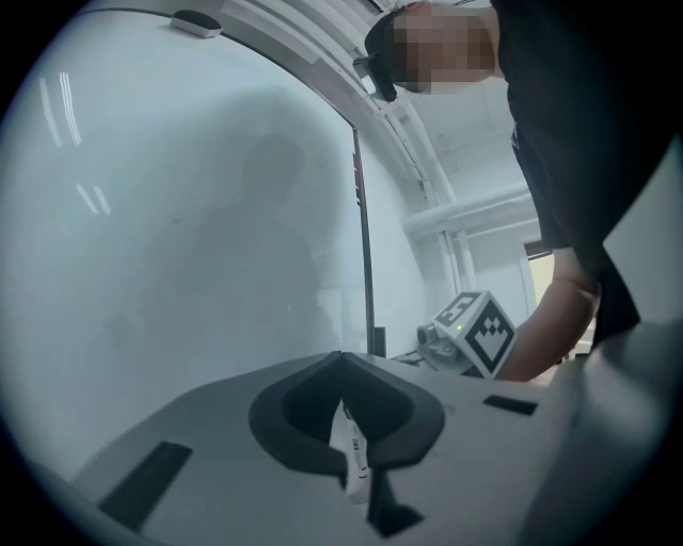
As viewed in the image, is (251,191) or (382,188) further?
(382,188)

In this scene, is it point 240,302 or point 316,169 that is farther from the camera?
point 316,169

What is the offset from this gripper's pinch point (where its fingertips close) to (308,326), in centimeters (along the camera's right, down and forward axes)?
(-4.5, 0.8, 6.7)

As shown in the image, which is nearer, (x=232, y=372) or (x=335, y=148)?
(x=232, y=372)

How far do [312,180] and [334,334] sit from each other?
225 millimetres

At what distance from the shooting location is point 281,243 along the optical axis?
16.9 centimetres

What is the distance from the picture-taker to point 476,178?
1373 mm

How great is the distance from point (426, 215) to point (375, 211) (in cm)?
66.0

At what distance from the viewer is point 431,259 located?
1.825 m

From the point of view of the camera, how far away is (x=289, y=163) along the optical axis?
195 millimetres

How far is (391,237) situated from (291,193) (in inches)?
46.16

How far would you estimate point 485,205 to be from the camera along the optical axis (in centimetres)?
105.2

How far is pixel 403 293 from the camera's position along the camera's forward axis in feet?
4.022

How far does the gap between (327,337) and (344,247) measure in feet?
0.445

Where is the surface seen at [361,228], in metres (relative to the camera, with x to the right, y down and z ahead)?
(0.038, -0.085, 0.301)

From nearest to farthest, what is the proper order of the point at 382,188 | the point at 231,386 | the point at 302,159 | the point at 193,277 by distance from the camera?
the point at 231,386, the point at 193,277, the point at 302,159, the point at 382,188

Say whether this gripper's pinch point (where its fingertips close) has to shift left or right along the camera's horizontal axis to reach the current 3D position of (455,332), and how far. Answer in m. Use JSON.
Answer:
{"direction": "right", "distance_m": 0.094}

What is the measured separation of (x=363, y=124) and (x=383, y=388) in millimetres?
2202

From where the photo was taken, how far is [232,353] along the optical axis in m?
0.112

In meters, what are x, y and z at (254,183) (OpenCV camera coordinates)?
(-0.097, -0.099, 0.153)

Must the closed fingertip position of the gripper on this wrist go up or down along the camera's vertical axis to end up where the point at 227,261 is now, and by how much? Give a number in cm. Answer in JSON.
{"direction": "up", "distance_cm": 6.3}

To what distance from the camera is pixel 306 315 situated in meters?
0.177

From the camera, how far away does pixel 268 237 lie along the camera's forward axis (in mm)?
159

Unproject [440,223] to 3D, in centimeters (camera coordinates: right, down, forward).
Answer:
(95.1, -48.1, 137.7)

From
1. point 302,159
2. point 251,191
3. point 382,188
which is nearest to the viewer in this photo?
point 251,191

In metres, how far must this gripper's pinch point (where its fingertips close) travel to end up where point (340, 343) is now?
0.108

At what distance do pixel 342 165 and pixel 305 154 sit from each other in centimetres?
10.1
